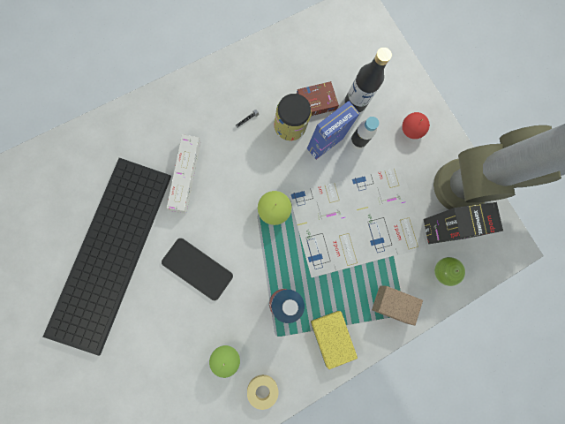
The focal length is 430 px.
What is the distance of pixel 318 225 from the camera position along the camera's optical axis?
1.035 meters

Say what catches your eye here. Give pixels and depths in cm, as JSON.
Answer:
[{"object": "keyboard", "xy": [108, 257], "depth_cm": 96.8}, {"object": "bottle", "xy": [365, 132], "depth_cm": 98.1}, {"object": "box", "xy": [463, 223], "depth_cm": 89.8}]

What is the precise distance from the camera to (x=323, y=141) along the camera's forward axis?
0.939 metres

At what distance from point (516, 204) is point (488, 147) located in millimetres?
1188

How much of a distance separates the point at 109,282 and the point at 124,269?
0.042 m

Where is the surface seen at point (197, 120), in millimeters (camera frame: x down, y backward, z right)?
(-227, -1055, -211)

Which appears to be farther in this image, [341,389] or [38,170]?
[341,389]

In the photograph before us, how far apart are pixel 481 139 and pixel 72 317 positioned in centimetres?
181.3

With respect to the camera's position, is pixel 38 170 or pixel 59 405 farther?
pixel 38 170

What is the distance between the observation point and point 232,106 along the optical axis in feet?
3.507

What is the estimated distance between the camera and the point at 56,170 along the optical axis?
100.7 cm

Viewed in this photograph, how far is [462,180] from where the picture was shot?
972 mm

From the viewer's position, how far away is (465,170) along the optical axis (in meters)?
0.947

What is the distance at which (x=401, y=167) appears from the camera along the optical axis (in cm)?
107.7

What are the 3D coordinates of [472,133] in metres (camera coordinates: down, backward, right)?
(-0.361, -1.967, 0.879)

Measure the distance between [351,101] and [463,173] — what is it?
1.035 ft

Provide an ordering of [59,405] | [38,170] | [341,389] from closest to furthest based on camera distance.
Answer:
1. [59,405]
2. [38,170]
3. [341,389]

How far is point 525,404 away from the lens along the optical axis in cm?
178.3
